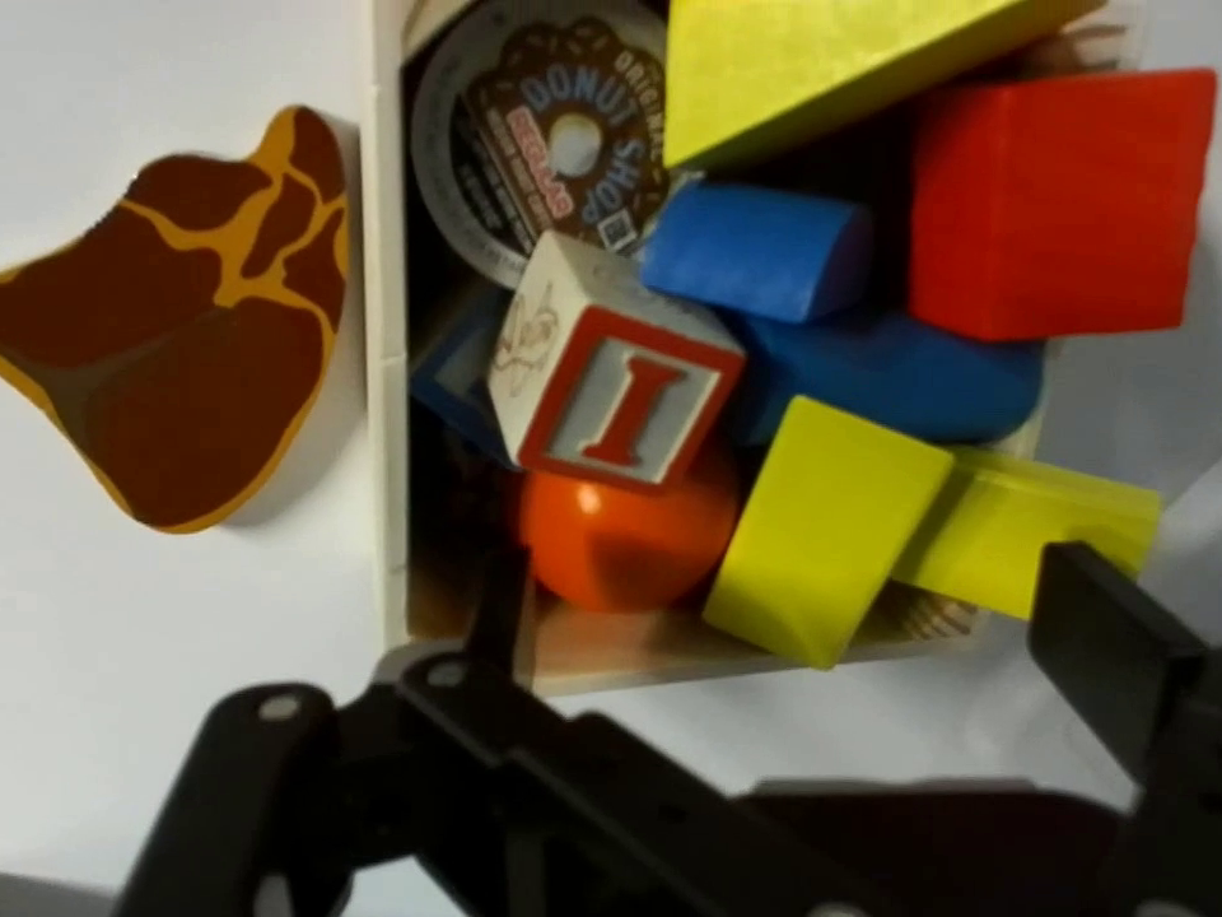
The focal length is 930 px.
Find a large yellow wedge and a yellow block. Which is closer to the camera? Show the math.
Large yellow wedge: at (811, 75), depth ≈ 13.7 cm
Yellow block: at (1025, 530), depth ≈ 17.0 cm
Compare the depths: 13.7 < 17.0
Closer: large yellow wedge
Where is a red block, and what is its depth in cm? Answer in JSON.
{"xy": [1059, 203], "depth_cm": 14.8}
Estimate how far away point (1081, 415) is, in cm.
26.9
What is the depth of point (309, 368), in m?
0.194
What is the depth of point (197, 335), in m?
0.185
